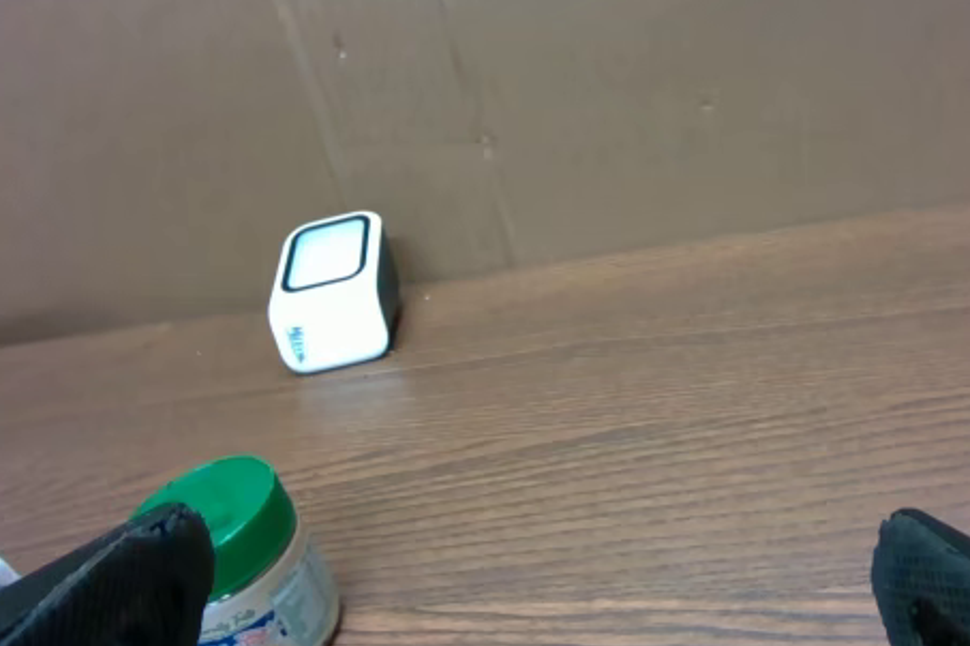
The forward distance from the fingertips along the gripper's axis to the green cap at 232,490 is 15.8 cm.
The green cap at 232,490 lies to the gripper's left.
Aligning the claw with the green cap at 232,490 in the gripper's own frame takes 13.4 cm left and 13.0 cm down.
